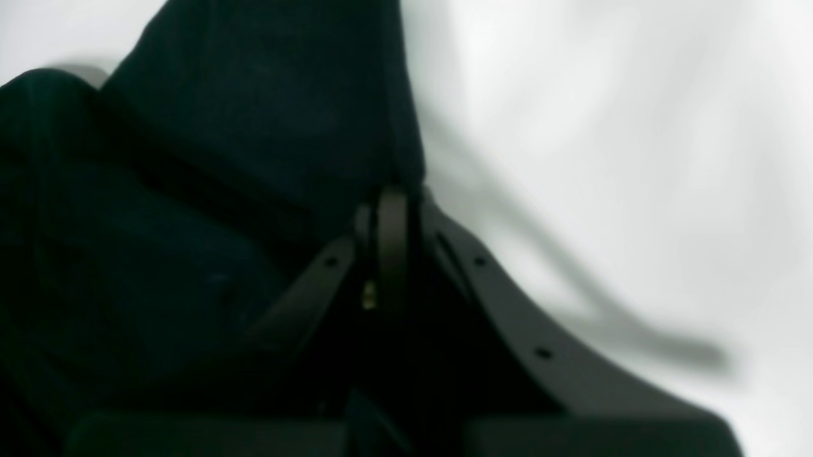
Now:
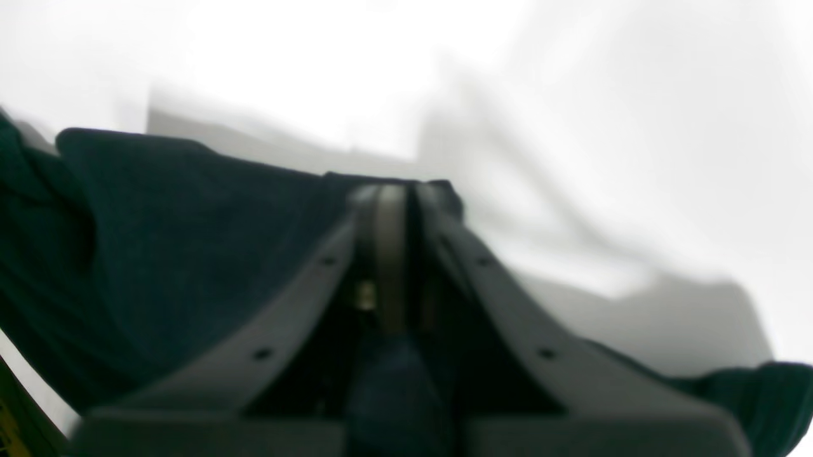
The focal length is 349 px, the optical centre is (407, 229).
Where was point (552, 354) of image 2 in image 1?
on the gripper
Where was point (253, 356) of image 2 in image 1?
on the gripper
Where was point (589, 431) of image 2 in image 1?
on the gripper
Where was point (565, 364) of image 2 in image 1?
on the gripper
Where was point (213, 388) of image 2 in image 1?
on the gripper
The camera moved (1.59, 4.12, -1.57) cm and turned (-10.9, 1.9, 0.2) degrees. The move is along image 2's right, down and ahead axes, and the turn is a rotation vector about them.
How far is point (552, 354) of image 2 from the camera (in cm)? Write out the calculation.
In image 1: it moves with the camera, so can't triangulate
Depth ≈ 5.7 cm
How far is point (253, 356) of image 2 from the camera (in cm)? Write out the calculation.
In image 1: it moves with the camera, so can't triangulate
Depth ≈ 5.6 cm
